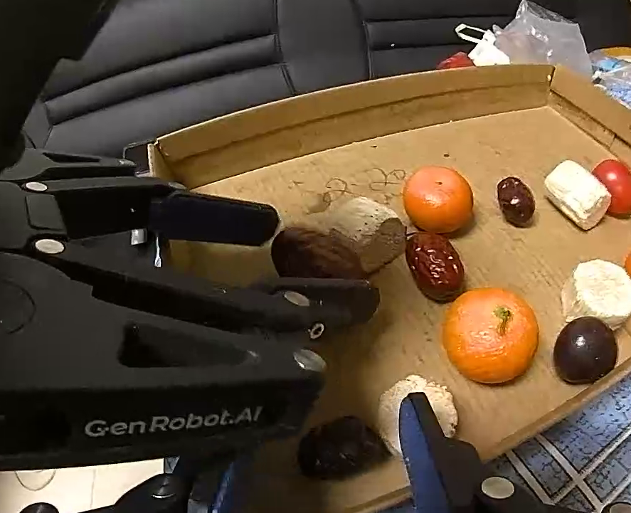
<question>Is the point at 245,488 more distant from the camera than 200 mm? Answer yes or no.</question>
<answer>no</answer>
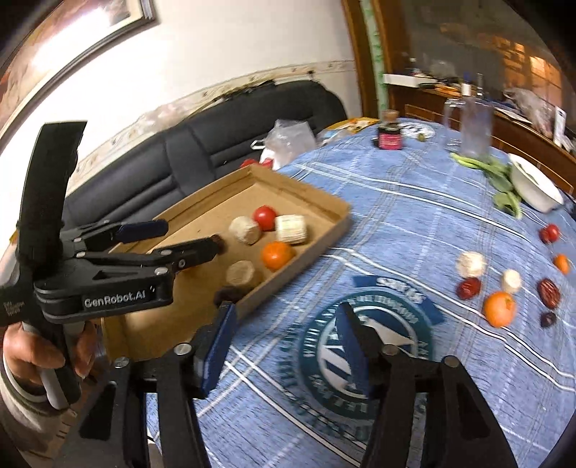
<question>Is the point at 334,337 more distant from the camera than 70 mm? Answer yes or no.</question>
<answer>yes</answer>
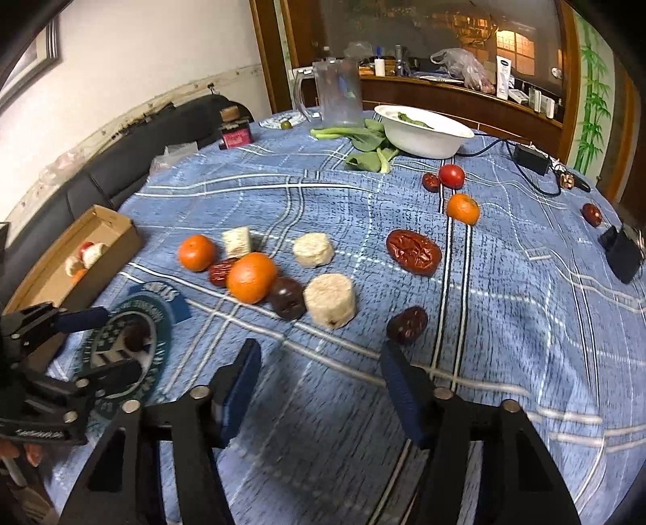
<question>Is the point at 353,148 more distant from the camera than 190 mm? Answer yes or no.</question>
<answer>yes</answer>
